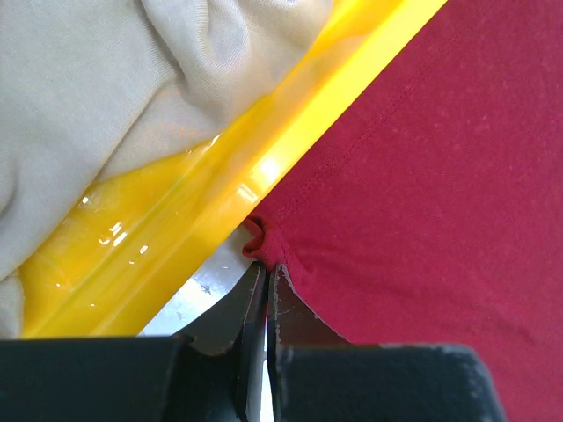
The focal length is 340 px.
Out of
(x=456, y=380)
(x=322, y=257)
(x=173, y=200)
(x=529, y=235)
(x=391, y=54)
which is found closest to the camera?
(x=456, y=380)

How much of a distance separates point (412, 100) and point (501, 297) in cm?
17.5

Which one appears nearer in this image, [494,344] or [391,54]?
[391,54]

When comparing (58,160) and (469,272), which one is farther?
(469,272)

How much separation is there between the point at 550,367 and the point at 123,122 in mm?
393

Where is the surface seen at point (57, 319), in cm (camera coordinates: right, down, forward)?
(-10.0, 4.6, 14.8)

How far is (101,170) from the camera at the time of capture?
0.137m

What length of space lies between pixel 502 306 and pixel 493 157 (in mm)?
120

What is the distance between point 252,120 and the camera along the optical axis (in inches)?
5.97

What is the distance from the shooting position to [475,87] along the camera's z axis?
0.697ft

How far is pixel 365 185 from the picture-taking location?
0.644 ft

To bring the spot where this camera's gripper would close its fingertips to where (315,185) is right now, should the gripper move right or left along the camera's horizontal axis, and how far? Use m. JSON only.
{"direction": "right", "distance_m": 0.023}

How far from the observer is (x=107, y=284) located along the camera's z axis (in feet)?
0.490

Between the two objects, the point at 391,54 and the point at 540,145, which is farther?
the point at 540,145

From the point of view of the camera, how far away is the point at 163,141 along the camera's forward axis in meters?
0.141

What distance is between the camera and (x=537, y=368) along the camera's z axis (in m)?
0.303

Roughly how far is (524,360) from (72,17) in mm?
384

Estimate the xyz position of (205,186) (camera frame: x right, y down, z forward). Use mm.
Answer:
(-35, -12, 147)

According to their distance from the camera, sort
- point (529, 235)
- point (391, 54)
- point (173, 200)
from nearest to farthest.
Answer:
1. point (391, 54)
2. point (173, 200)
3. point (529, 235)

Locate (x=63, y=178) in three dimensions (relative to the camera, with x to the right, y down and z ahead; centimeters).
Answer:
(-8.3, -1.3, 12.7)

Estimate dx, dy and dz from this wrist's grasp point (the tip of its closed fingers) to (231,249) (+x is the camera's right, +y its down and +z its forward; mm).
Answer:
(-20, -6, 28)

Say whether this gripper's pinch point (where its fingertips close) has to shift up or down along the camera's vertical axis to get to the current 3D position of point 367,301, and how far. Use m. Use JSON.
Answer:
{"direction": "down", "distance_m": 0.031}

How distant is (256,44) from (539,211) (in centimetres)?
24.8

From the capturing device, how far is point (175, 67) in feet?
0.437

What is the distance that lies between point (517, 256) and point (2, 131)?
31.7 centimetres

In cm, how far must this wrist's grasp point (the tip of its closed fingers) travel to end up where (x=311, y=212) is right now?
5.2

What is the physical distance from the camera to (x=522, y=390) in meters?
0.302
